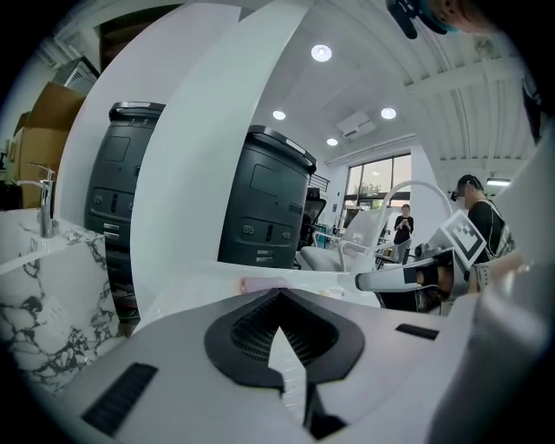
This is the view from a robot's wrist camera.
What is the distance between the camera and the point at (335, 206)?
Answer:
Approximately 20.7 feet.
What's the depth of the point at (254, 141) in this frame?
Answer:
Approximately 1.7 feet.
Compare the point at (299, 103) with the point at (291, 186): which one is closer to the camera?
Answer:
The point at (291, 186).
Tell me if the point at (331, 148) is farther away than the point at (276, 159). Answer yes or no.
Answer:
Yes.
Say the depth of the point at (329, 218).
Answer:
Approximately 20.4 feet.
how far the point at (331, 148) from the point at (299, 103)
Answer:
Approximately 9.7 feet.
